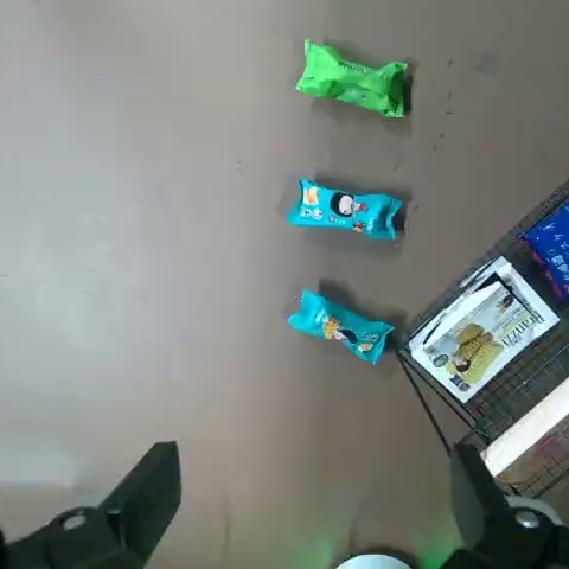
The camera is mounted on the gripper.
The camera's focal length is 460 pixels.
In which lateral direction, left or right, does the green packet located at <375, 89> sit relative to the gripper?
Answer:
Right.
Determine how far the end effector tips are from the teal packet located at <323, 319>. A rough figure will do.
Answer:
397 mm.
How far forward of the tool tip is the green packet located at <375, 89>, along the tool axis? A rough figure will do.
Answer:
376 mm.
